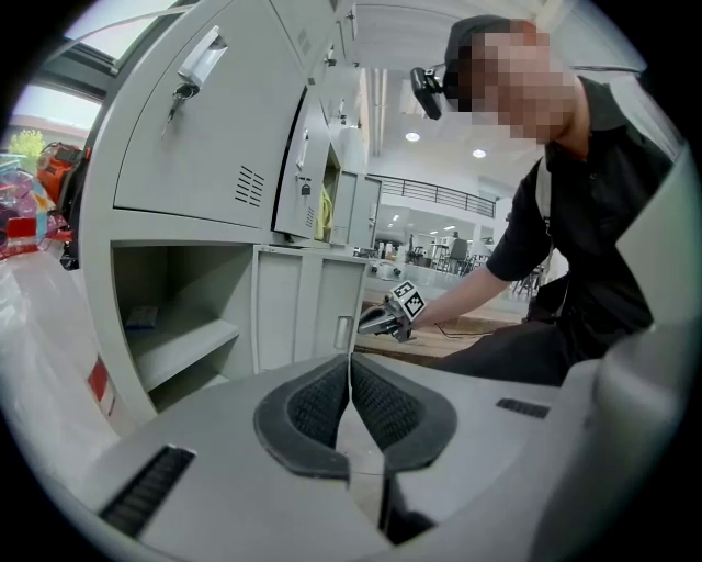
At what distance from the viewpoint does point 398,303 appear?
410 millimetres

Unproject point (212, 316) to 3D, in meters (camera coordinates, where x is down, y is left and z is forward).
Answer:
(0.109, 0.382, 0.376)

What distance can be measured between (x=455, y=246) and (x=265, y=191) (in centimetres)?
430.1

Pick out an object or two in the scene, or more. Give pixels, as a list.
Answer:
- open door [303, 312]

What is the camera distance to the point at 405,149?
564.7 cm

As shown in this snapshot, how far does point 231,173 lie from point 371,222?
790mm

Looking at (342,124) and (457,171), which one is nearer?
(342,124)

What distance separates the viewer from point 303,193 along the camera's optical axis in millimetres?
362

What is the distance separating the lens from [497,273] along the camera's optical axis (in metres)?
0.35

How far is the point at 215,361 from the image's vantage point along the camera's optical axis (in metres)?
0.40

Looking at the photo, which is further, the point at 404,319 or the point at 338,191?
the point at 338,191

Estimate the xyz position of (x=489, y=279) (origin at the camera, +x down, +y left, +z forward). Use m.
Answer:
(0.005, -0.371, 0.362)

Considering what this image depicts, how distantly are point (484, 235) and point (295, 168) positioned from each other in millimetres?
7904

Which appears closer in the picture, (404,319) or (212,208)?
(212,208)

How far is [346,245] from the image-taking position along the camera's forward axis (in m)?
0.91

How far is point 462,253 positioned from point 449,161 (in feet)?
15.96

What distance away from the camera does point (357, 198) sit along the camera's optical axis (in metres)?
0.87

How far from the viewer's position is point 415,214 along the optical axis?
6364 mm
